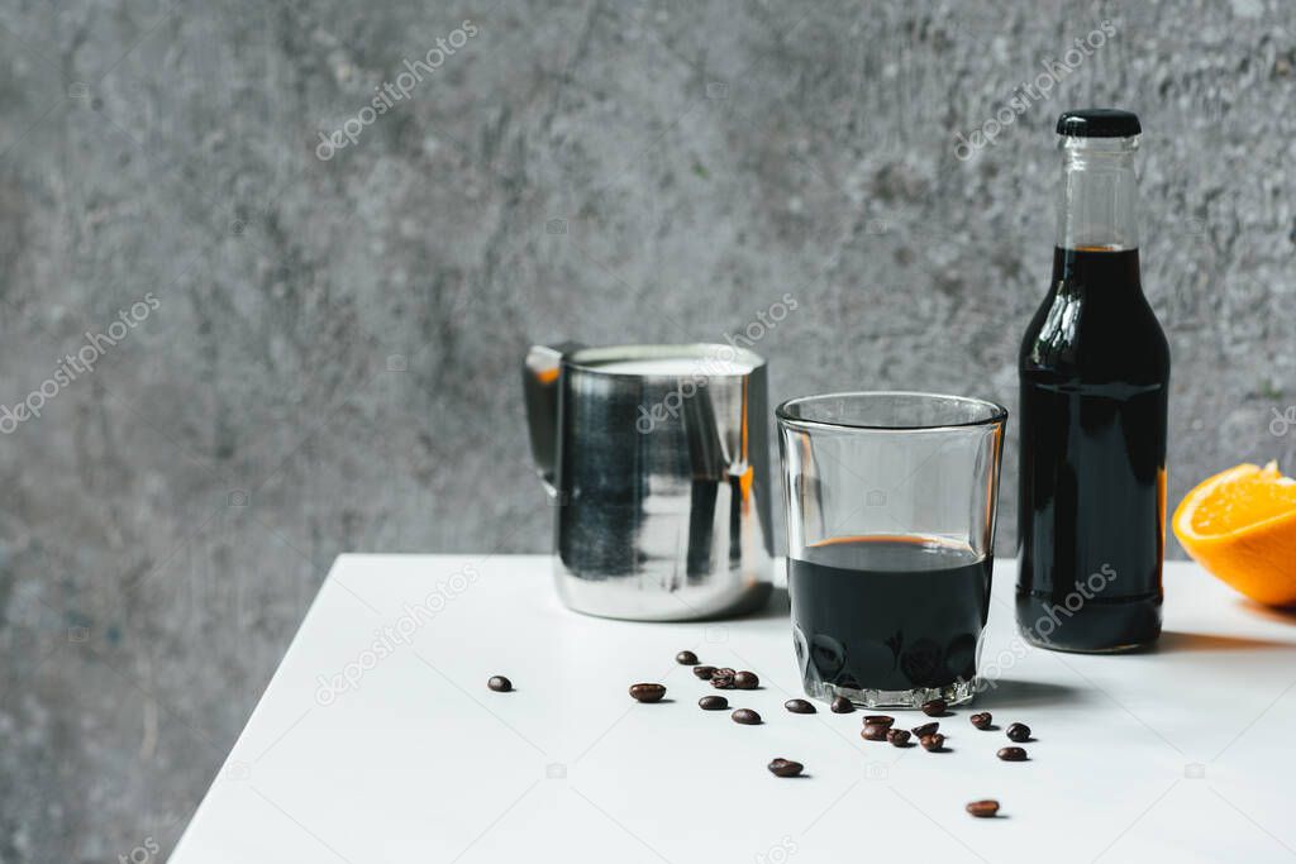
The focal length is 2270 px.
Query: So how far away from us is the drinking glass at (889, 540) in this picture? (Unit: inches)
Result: 31.3 in
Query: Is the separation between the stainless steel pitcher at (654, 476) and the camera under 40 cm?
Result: no
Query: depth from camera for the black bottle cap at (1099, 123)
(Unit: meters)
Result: 0.801 m
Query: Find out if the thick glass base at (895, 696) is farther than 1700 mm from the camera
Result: no
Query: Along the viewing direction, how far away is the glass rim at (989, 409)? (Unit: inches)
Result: 32.1 in
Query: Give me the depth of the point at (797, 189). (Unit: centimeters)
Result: 114.0 cm
